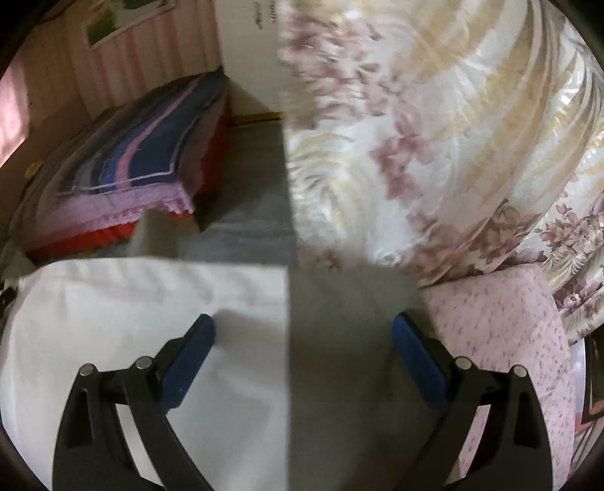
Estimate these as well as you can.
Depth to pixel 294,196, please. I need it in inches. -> 8.3 in.
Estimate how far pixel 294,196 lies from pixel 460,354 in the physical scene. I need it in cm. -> roughly 19.2 cm
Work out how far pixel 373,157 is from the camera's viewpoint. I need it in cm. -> About 12.5 cm.
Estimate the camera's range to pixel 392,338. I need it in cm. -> Pixel 392,338 sits about 11.3 cm away.
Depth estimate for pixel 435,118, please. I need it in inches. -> Somewhere near 2.9 in.
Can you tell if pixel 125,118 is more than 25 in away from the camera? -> yep
